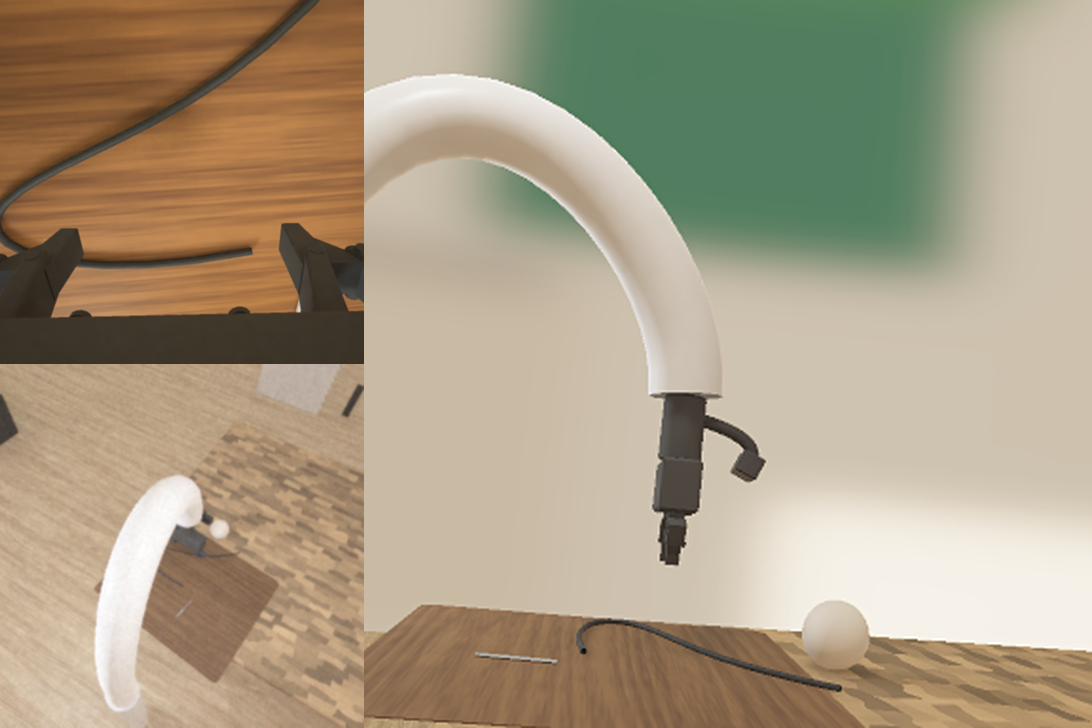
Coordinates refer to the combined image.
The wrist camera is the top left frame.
### Has the spot at (242,16) got more than 80 millimeters of space between it and the camera? (yes/no)
yes

### The spot at (274,143) and the spot at (264,240): how much farther off is the second one?
around 31 millimeters

### Compare the depth of the spot at (265,177) and the spot at (210,309). Which is farther?
the spot at (210,309)

### For this image, determine the depth of the spot at (200,120).
around 174 millimeters

### How far back from the lens is the spot at (356,90)?
around 164 millimeters

### Estimate the real-world distance between the spot at (242,16) and the spot at (200,120).
around 64 millimeters

### Give me the direct distance from the spot at (274,143) to the spot at (265,177).
around 25 millimeters

